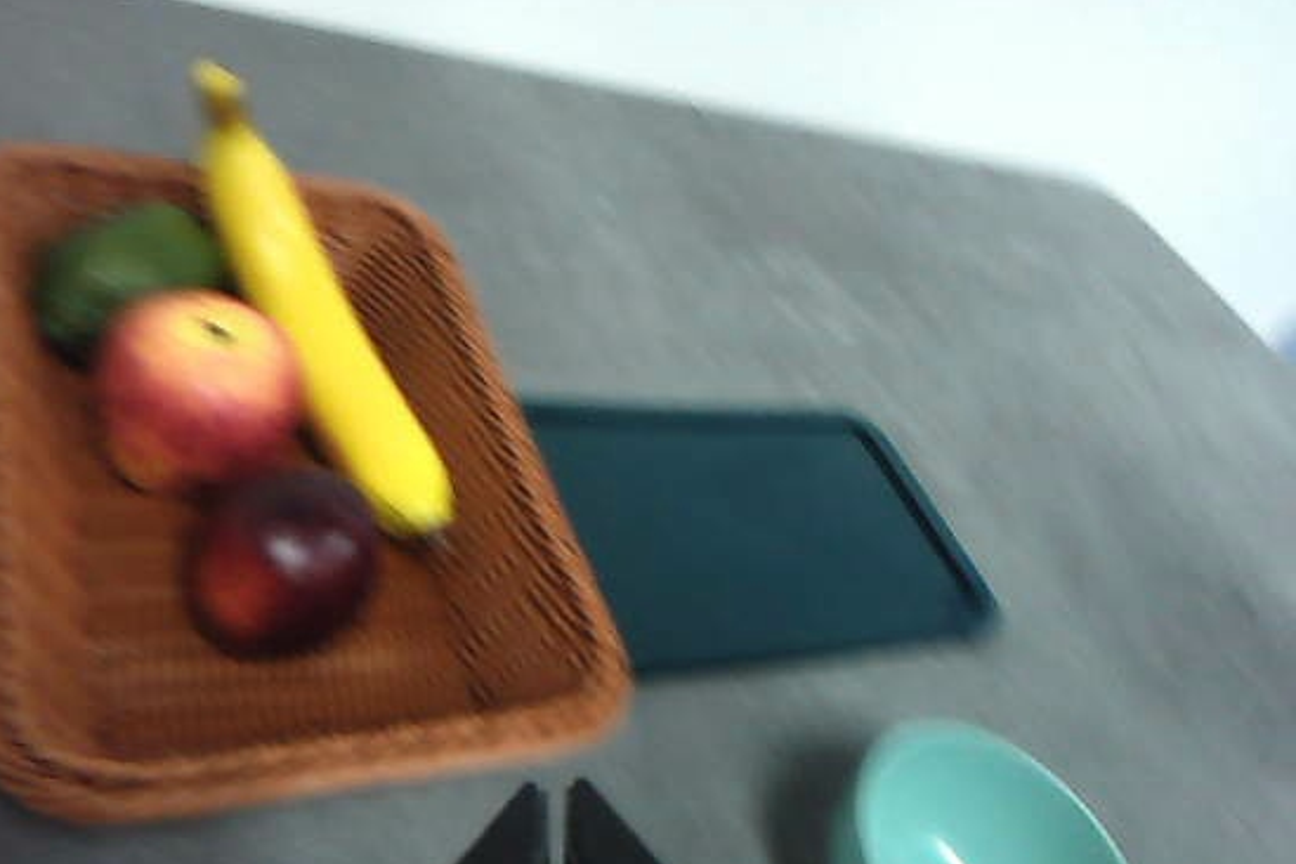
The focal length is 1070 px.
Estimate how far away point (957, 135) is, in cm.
98.0
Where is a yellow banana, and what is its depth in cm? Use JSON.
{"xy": [317, 331], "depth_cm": 42.4}
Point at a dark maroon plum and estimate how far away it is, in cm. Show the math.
Position in the image: (284, 558)
Edge pixels: (181, 589), (378, 540)
Span in pixels = sqrt((378 - 181)^2 + (589 - 540)^2) = 203 px
Physical span ≈ 6.8 cm
Distance = focal length * physical span / span in pixels = 1070 * 6.8 / 203 = 35.8 cm
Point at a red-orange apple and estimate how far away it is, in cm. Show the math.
Position in the image: (192, 385)
Edge pixels: (100, 411), (290, 356)
Span in pixels = sqrt((290 - 100)^2 + (411 - 356)^2) = 198 px
Physical span ≈ 6.7 cm
Distance = focal length * physical span / span in pixels = 1070 * 6.7 / 198 = 36.2 cm
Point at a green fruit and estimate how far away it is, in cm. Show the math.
Position in the image: (123, 270)
Edge pixels: (35, 321), (209, 226)
Span in pixels = sqrt((209 - 35)^2 + (321 - 226)^2) = 198 px
Physical span ≈ 7.7 cm
Distance = focal length * physical span / span in pixels = 1070 * 7.7 / 198 = 41.6 cm
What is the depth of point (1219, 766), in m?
0.564
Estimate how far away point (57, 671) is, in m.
0.321
